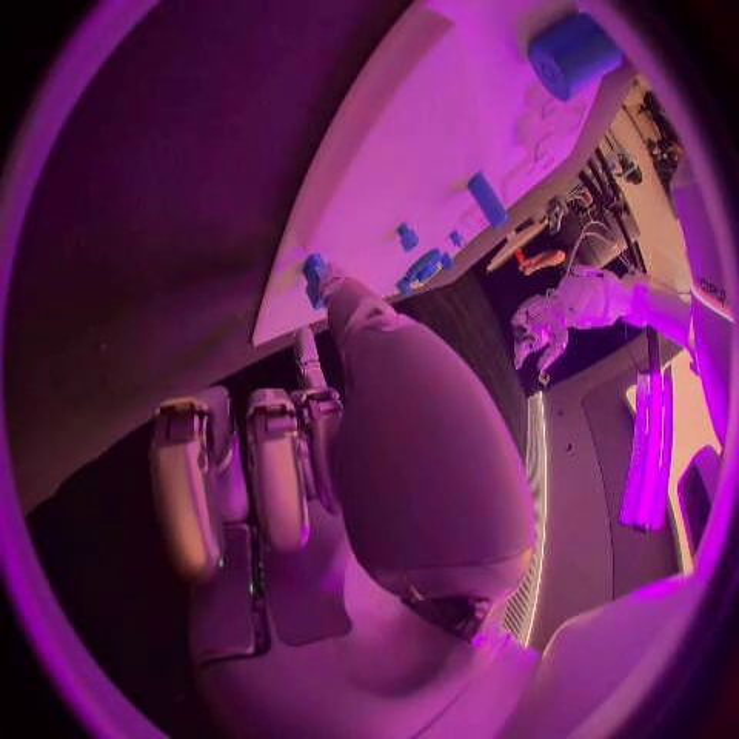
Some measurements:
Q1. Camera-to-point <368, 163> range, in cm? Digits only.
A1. 7.3

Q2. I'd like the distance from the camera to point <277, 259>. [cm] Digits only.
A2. 11.5

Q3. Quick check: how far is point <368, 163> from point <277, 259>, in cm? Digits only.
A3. 7.1

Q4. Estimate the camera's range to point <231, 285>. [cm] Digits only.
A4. 11.2

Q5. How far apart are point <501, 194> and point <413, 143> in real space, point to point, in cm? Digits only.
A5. 24.1

